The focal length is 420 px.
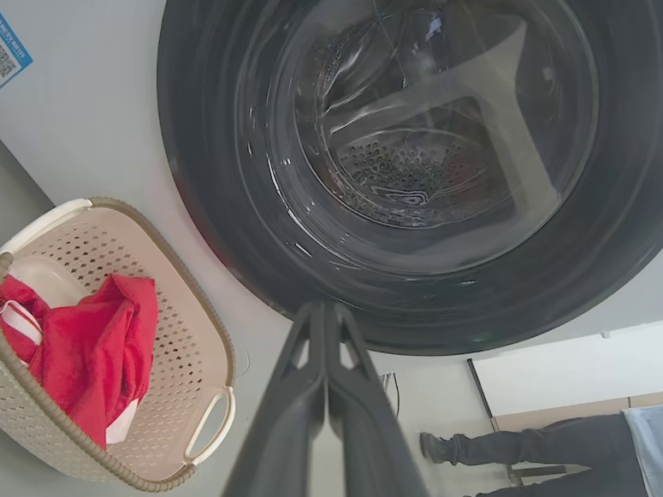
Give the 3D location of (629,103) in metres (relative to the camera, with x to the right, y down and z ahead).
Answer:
(0.211, -0.102, 0.297)

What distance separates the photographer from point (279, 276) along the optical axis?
1.350ft

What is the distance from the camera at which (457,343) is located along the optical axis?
1.253 ft

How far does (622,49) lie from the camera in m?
0.285

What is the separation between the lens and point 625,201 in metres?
0.319

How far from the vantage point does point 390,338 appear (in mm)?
401

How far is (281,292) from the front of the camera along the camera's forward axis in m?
0.416

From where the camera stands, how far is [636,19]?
27.0 centimetres

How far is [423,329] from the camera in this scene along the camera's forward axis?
39.2cm

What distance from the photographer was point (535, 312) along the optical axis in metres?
0.360

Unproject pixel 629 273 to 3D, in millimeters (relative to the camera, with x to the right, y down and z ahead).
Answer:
(233, 20, 334)
